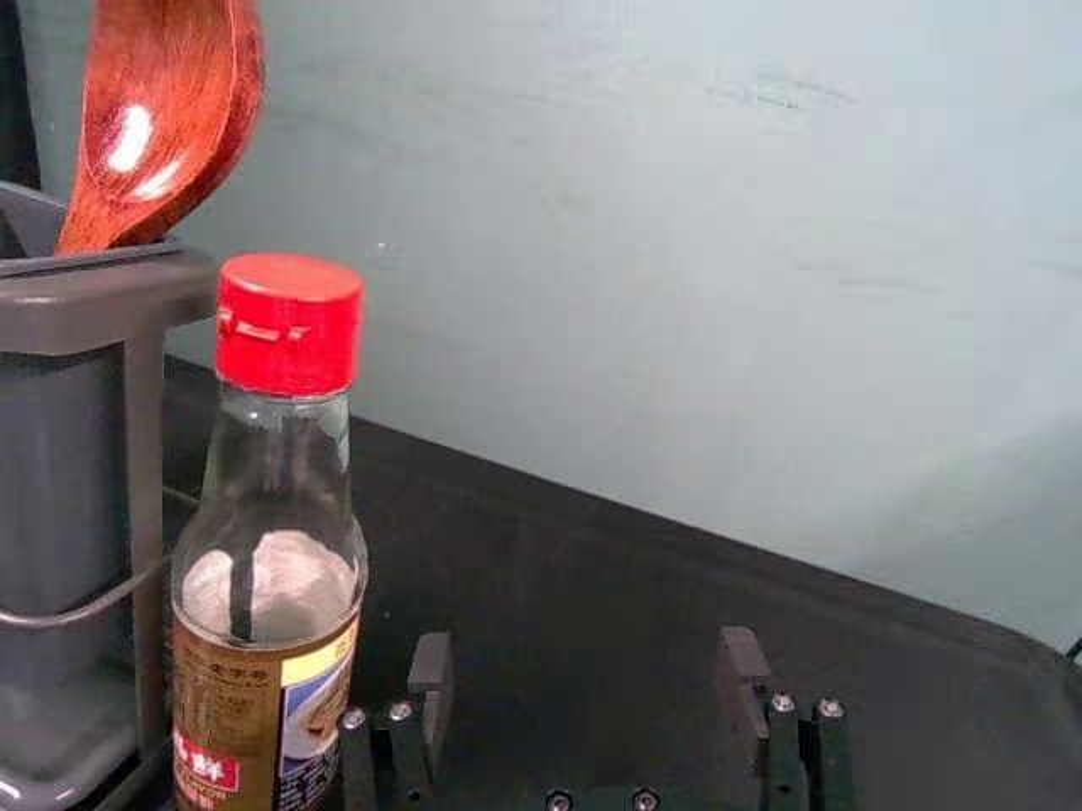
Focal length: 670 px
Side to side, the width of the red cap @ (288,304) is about 2.8 centimeters.
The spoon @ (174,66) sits 15.4 centimeters from the camera.
